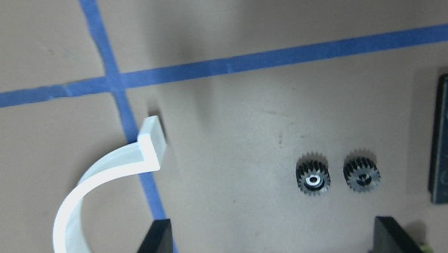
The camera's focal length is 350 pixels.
remaining end effector advance to the bearing gear at (361,173) - 65 mm
lateral and vertical end effector move to the bearing gear at (361,173) - right 62 mm; up 4 mm
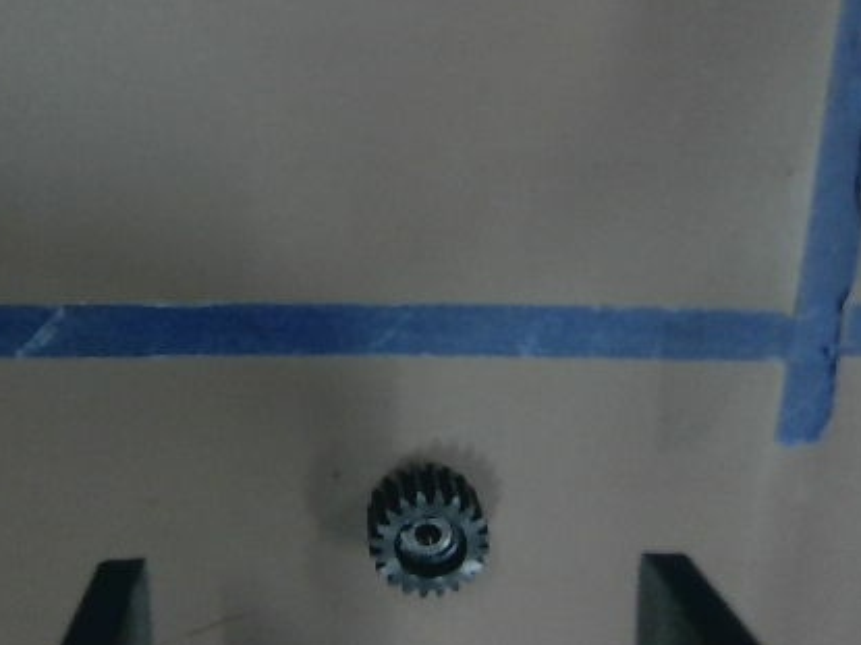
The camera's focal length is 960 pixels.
remaining end effector advance to the bearing gear - 14 mm
lateral and vertical end effector move to the bearing gear - right 8 mm; up 7 mm
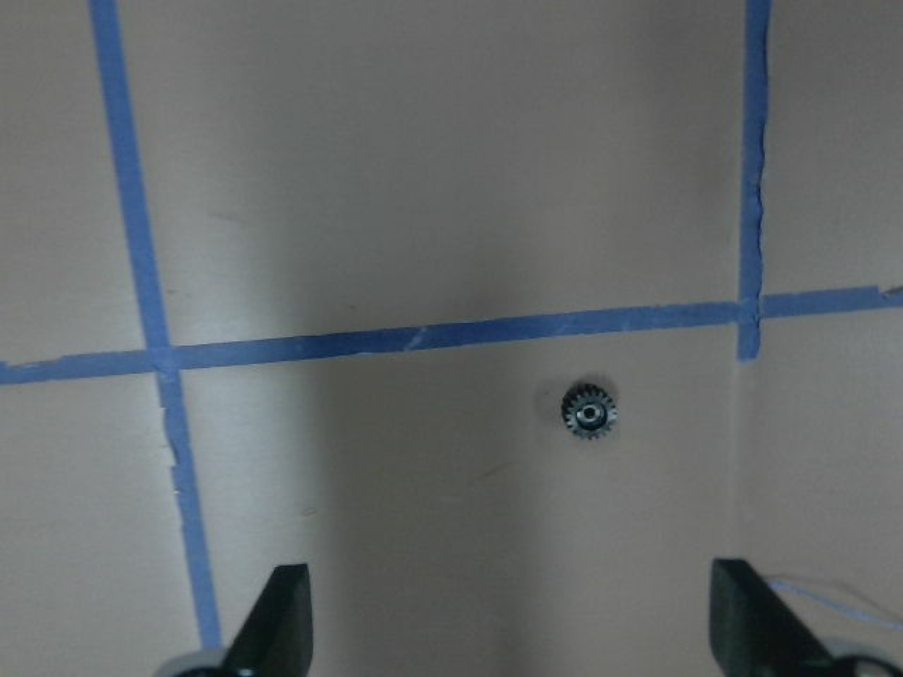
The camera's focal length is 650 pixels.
remaining end effector advance to the bearing gear - 118 mm
lateral and vertical end effector move to the bearing gear - right 42 mm; up 16 mm
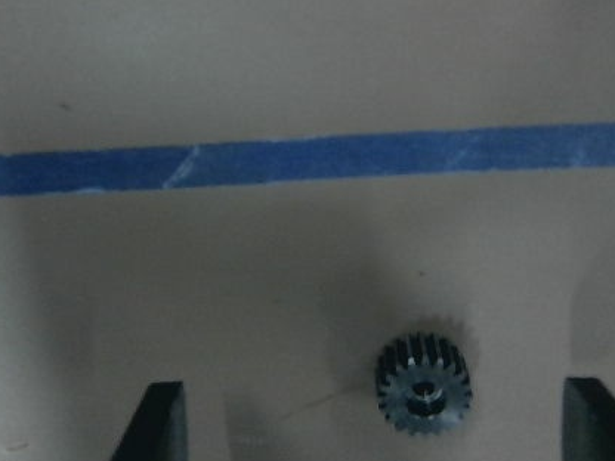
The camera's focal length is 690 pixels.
lateral and vertical end effector move to the bearing gear - right 12 mm; up 5 mm
